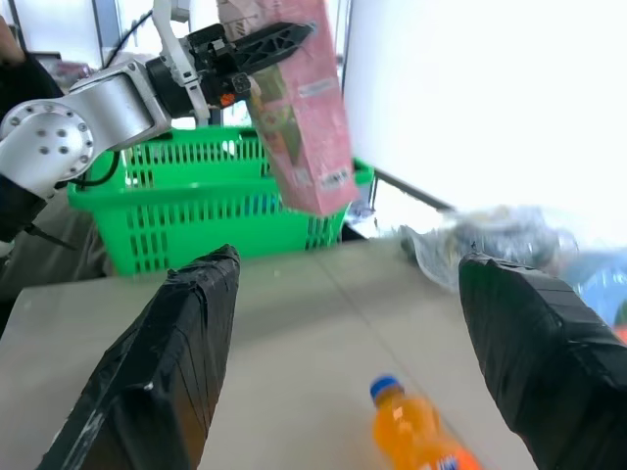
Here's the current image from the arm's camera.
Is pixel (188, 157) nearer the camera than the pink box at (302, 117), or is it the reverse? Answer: The pink box at (302, 117).
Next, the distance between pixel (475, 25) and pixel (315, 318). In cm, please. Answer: ~83.2 cm.
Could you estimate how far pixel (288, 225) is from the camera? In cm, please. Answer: ~59.3 cm.
